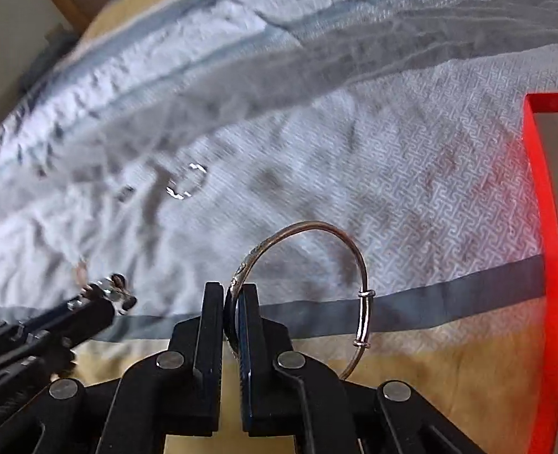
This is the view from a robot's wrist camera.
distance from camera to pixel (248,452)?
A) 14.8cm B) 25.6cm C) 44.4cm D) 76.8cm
A
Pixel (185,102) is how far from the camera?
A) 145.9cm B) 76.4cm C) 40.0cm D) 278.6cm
C
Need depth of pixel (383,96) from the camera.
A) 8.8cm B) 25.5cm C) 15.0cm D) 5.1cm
B
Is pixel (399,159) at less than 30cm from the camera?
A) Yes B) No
A
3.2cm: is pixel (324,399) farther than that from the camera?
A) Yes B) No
A
